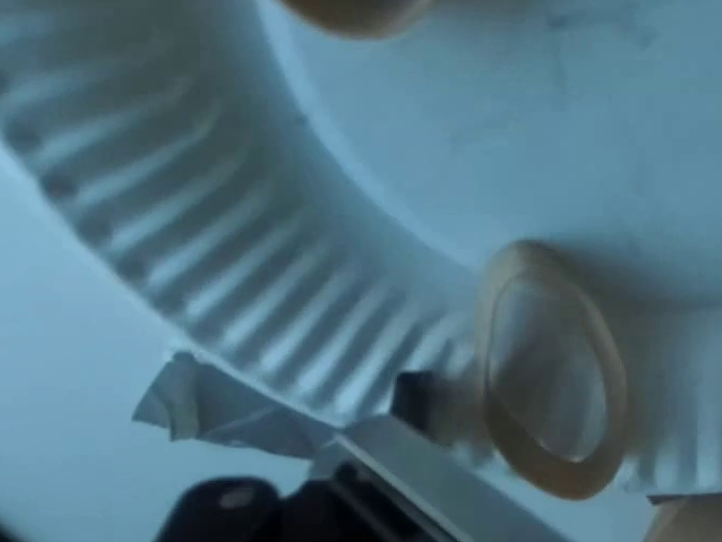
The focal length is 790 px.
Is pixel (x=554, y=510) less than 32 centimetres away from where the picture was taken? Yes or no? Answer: yes
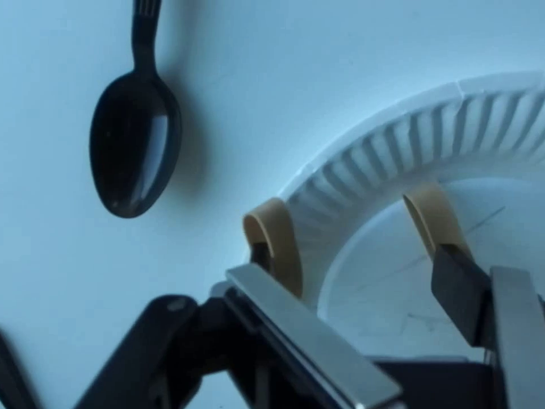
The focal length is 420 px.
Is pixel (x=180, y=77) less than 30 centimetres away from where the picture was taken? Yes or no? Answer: yes
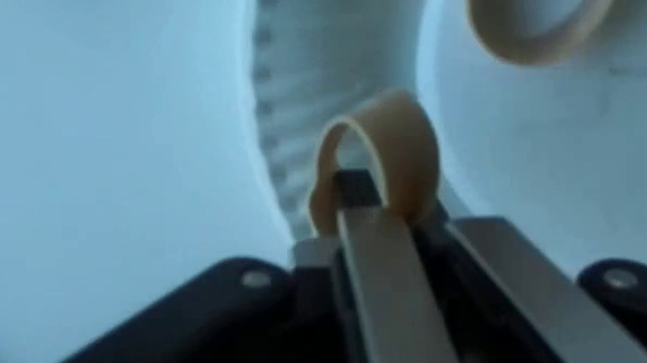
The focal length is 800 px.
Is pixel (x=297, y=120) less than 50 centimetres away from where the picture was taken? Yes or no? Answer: yes
